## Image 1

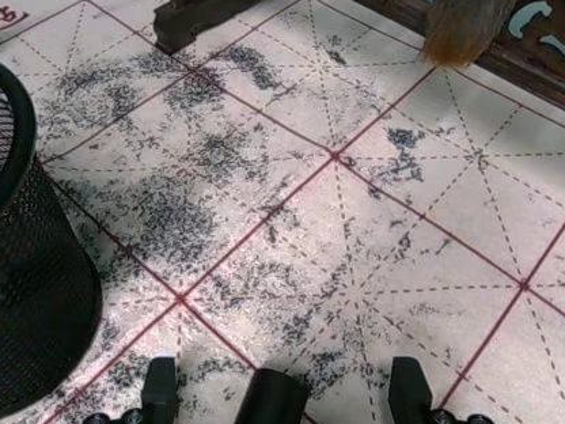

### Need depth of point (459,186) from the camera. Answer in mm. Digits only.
255

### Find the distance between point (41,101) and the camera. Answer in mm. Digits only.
277

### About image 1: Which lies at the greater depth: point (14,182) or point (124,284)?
point (124,284)

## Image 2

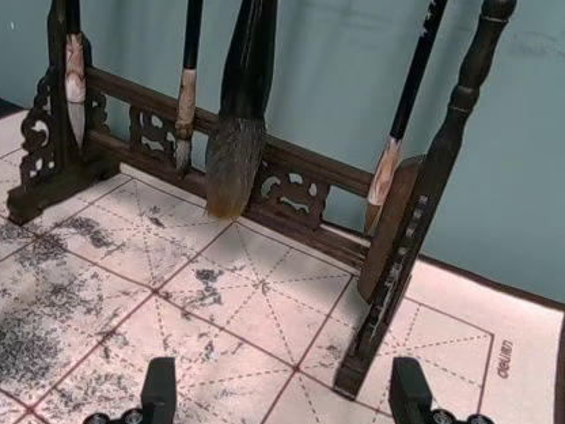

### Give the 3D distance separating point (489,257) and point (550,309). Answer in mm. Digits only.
53

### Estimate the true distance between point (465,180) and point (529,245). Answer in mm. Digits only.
66

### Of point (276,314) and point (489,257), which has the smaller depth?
point (276,314)

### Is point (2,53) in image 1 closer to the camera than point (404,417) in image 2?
no

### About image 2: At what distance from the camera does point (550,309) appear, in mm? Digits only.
380

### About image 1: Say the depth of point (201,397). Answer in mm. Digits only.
194

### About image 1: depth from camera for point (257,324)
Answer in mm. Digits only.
211

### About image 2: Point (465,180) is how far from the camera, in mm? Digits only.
387

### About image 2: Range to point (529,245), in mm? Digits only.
390

